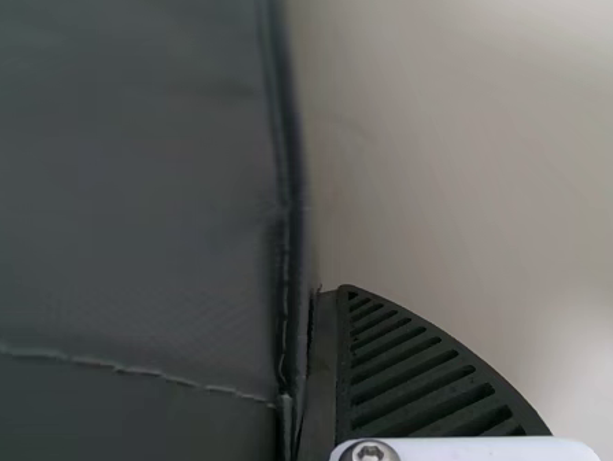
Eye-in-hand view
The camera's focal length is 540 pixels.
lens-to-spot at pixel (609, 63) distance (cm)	15
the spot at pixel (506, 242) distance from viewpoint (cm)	16
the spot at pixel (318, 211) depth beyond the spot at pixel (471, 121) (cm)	3
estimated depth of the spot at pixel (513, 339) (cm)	15
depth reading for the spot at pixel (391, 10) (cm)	21
